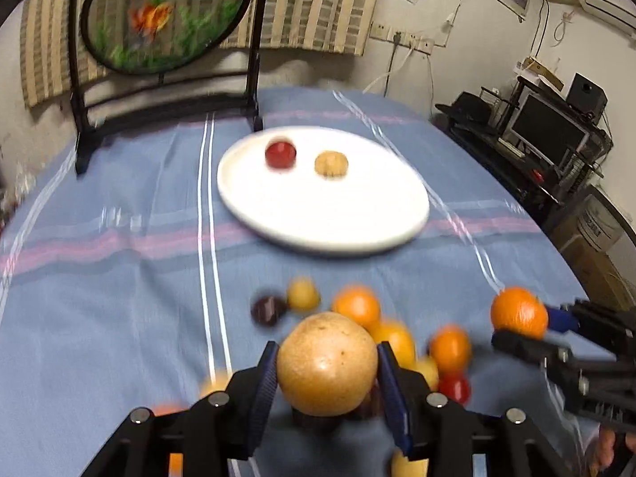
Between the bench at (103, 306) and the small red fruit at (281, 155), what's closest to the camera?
The bench.
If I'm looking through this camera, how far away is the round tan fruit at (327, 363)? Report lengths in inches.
3.9 in.
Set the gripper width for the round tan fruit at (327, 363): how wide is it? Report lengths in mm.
41 mm.
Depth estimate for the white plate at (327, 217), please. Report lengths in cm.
30.1 cm.
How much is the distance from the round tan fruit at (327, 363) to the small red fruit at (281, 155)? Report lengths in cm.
29.3 cm.
